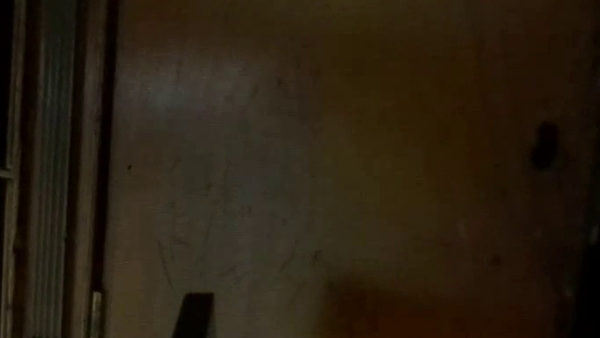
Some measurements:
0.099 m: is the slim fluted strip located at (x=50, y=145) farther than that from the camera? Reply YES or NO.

YES.

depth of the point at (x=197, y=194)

19.1 cm.

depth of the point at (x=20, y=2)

23.2 cm.

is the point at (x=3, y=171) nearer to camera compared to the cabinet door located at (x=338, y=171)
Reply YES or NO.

NO.

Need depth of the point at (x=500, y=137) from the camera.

14.3 cm.

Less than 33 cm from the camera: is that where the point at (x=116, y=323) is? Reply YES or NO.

YES.

